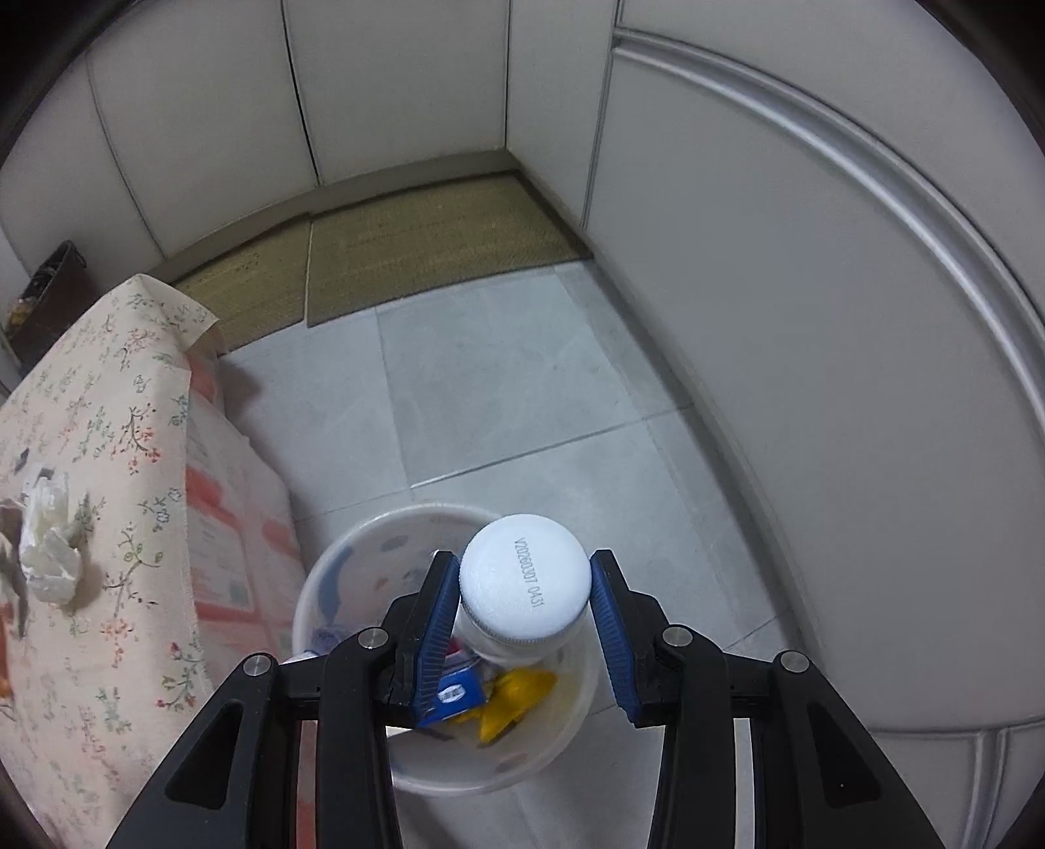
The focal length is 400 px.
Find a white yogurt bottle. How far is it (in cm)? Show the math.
Location: (524, 567)
Edge pixels: (460, 585), (589, 597)
Size in pixels = √((589 - 460)² + (597 - 585)²) = 130 px
Real size ≈ 3.6 cm
Depth = focal length · real size / size in pixels = 400 · 3.6 / 130 = 11.1 cm
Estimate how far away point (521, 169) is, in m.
0.725
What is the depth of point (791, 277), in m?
0.234
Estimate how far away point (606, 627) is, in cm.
9.5
